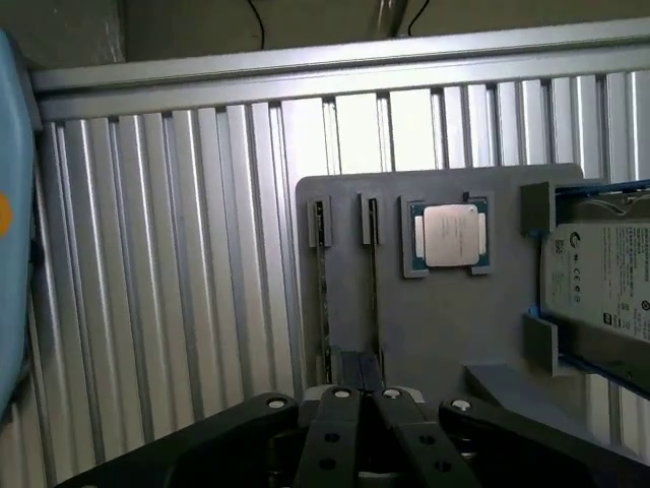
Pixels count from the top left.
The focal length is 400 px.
> The ram at <322, 295> — depth in centimeters? Just the number.
28.8
> How far does the ram at <322, 295> sit from the grey holder at <438, 324> in centimeters? Just the number.
8.7
> What depth does the camera see point <501, 295> at in centimeters? Just the number.
29.0
> Let me know the depth of point <258, 24>. In centimeters, please. Just the number.
109.5
> Could you estimate how far the grey holder at <438, 324> is from the camera in centimeters? Just the number.
29.1
> is point <374, 262> further away than 40 centimeters from cam
(Y/N)
N
> the depth at point <492, 68> in centimeters? Just the number.
28.9
> Could you estimate how far point <512, 356> is from the camera in centimeters? Just the number.
29.2
